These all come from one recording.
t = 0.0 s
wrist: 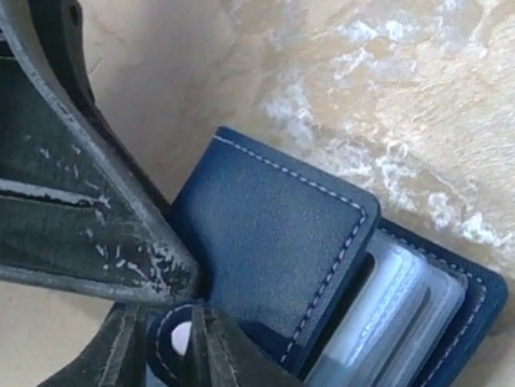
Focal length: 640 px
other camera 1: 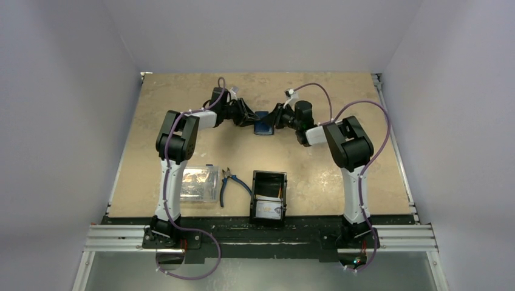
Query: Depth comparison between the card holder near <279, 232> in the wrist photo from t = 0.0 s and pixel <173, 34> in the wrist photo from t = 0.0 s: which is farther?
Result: pixel <173, 34> in the wrist photo from t = 0.0 s
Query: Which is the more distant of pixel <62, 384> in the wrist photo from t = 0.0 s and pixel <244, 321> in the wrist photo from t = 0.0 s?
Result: pixel <244, 321> in the wrist photo from t = 0.0 s
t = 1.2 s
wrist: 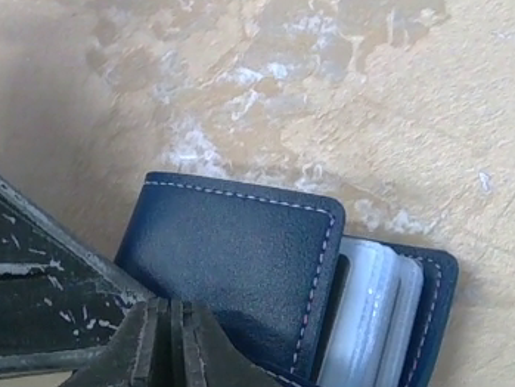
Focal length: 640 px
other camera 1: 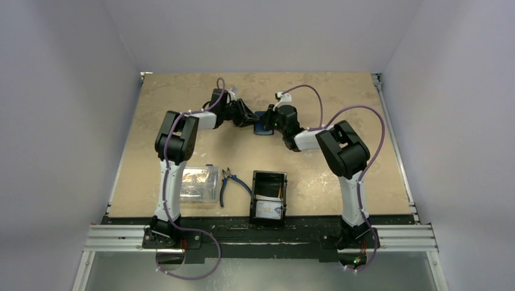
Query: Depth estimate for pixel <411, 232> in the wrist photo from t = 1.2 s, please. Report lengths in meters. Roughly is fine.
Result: 0.19
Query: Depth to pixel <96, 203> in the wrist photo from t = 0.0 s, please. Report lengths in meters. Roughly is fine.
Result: 0.16
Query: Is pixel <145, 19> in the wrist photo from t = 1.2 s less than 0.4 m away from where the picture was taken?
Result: yep
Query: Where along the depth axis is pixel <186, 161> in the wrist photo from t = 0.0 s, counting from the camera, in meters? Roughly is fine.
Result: 0.24
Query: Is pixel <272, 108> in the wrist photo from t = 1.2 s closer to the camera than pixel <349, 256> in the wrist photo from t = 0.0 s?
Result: nope
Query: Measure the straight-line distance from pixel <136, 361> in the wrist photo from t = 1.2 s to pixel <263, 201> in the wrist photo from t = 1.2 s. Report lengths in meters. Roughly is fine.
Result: 0.07
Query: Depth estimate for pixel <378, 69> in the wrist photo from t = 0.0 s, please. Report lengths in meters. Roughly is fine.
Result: 0.20
